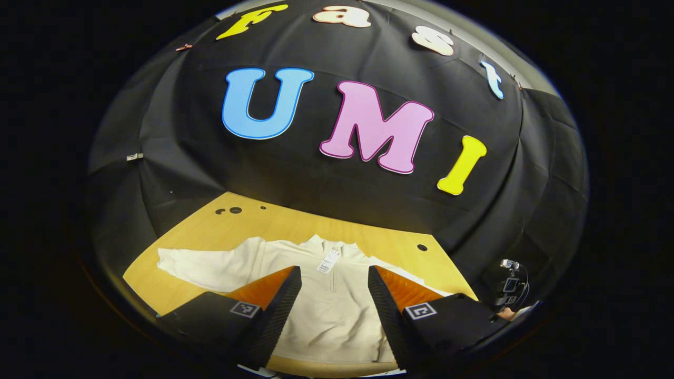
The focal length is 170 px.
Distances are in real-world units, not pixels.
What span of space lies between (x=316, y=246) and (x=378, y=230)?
333 millimetres

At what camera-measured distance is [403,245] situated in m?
0.662

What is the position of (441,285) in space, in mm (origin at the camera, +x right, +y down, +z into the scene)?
(370, 372, 429)

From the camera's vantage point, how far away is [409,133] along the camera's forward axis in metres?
0.525

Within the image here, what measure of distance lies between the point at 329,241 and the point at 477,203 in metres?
0.757

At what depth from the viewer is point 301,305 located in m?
0.317

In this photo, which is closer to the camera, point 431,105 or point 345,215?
point 431,105

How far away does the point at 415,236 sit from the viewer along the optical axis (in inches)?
29.35

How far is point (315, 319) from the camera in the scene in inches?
10.74

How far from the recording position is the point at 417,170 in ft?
1.960

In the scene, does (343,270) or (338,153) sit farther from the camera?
(338,153)

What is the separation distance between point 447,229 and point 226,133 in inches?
46.06

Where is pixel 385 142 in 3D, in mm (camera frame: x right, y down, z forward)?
(169, -199, 549)

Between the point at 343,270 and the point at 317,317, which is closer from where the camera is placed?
the point at 317,317

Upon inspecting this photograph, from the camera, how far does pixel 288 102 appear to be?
1.563 feet

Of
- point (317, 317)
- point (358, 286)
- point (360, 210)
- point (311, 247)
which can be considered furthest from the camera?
point (360, 210)

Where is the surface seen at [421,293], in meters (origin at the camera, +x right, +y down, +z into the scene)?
(0.060, 0.081, 0.088)

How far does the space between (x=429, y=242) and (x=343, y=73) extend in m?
0.895

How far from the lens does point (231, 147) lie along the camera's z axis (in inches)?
22.65

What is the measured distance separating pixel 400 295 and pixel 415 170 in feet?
1.953

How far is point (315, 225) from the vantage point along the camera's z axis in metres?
0.693

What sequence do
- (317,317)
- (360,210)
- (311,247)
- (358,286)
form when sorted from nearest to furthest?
(317,317) < (358,286) < (311,247) < (360,210)

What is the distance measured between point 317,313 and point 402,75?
2.729 ft
